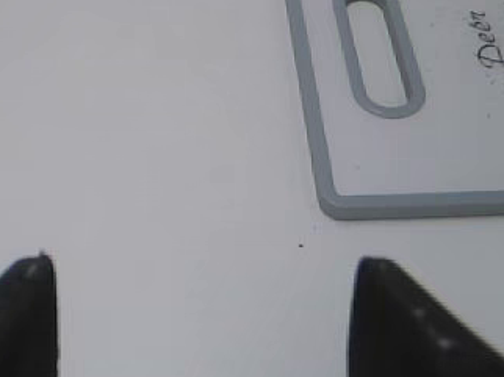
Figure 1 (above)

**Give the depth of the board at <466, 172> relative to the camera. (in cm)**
40 centimetres.

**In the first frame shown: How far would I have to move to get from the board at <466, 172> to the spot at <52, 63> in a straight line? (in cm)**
24 centimetres.

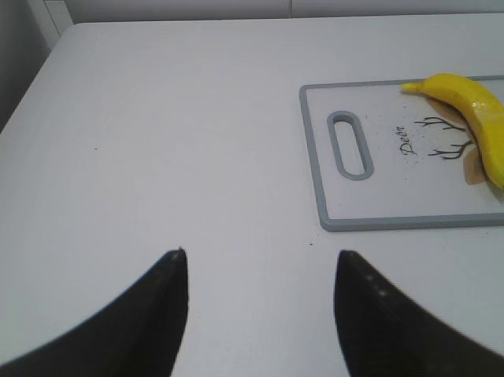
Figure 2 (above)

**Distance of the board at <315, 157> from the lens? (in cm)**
44 centimetres.

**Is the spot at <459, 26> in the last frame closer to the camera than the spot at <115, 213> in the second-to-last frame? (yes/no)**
No.

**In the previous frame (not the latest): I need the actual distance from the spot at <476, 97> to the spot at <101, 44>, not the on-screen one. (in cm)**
22 centimetres.

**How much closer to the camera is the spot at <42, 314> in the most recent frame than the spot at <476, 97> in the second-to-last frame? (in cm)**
10 centimetres.

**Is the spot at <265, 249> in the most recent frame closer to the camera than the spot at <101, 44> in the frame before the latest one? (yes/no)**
Yes.

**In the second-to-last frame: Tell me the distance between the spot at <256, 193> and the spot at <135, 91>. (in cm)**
10 centimetres.

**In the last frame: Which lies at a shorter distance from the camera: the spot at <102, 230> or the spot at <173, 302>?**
The spot at <173, 302>.

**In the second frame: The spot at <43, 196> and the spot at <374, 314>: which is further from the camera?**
The spot at <43, 196>.

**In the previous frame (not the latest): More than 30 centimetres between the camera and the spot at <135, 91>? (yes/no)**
Yes.

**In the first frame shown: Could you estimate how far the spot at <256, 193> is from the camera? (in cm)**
39 centimetres.

